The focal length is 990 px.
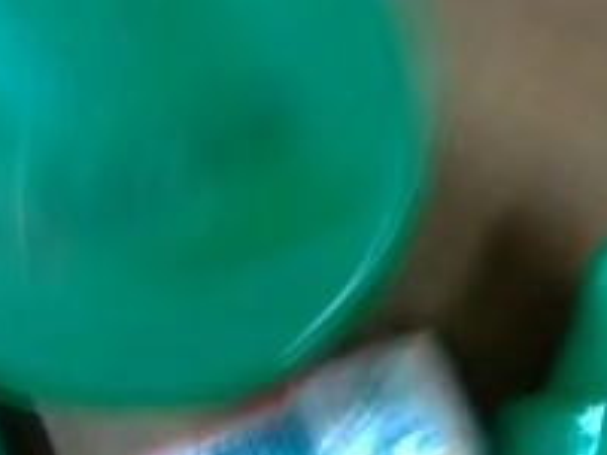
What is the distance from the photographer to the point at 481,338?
0.187m

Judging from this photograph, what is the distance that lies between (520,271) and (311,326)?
3.59 inches

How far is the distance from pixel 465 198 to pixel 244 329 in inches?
3.65

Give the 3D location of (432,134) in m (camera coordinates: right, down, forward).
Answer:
(0.025, -0.018, 0.191)

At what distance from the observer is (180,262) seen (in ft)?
0.355

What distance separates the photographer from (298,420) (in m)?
0.140

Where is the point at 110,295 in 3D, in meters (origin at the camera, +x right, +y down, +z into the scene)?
(-0.020, 0.007, 0.108)

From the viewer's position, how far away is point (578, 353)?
0.160 m

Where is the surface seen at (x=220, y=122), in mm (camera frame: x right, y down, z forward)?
(-8, -11, 109)

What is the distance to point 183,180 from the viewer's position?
0.357 ft

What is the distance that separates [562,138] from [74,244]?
112mm

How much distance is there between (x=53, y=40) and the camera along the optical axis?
0.363ft

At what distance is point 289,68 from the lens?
0.109 m

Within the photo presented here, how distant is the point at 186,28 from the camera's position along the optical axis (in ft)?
0.361

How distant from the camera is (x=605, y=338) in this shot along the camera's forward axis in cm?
15.7
